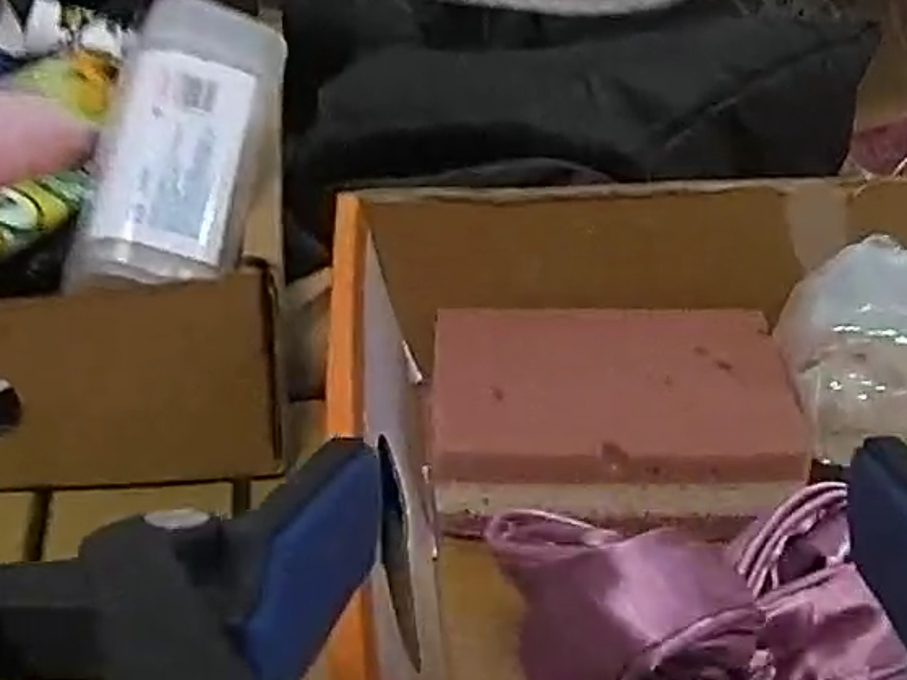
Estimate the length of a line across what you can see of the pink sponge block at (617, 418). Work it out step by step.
Actual span ≈ 10.0 cm
Opposite edges: (429, 418), (803, 418)
Apparent span = 803 - 429 = 374 px
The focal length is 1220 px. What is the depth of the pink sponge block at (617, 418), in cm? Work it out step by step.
Depth = focal length * actual span / apparent span = 1220 * 10.0 / 374 = 32.6 cm
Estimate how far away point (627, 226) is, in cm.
35.9
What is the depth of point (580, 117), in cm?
40.7
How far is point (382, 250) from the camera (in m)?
0.346
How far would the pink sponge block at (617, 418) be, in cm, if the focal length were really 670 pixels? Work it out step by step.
Depth = focal length * actual span / apparent span = 670 * 10.0 / 374 = 17.9 cm
